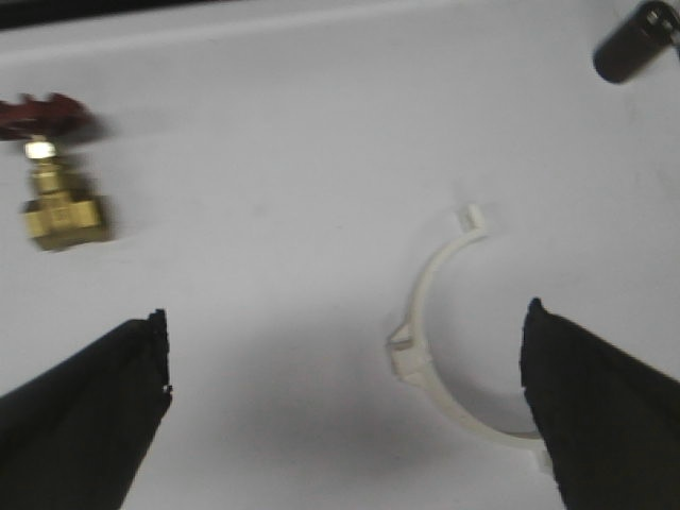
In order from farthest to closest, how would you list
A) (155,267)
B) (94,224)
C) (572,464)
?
(155,267) → (94,224) → (572,464)

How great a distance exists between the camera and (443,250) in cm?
29.5

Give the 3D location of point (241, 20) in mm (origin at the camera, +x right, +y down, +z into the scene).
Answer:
(-62, -132, 327)

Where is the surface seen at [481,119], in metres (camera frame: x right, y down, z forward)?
(0.091, -0.072, 0.336)

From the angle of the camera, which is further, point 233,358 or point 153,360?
point 233,358

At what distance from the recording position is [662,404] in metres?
0.069

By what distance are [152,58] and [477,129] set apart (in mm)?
204

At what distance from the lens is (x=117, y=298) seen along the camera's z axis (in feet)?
0.921

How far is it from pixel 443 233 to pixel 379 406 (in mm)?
107

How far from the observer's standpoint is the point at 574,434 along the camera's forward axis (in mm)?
87

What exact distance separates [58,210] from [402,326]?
0.189m

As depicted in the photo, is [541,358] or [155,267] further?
[155,267]

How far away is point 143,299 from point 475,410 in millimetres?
192

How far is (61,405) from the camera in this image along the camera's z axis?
6.9 centimetres

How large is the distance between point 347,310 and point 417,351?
0.045 metres

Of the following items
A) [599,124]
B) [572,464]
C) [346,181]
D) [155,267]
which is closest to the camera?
[572,464]

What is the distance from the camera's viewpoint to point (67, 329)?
27.4 centimetres

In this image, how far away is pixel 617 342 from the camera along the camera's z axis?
313mm

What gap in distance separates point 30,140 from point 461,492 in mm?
301

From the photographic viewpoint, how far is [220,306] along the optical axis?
0.287m

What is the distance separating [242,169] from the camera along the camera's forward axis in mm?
306

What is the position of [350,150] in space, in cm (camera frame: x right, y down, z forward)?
(0.6, -5.0, 31.9)

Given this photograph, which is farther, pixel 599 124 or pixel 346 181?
pixel 599 124
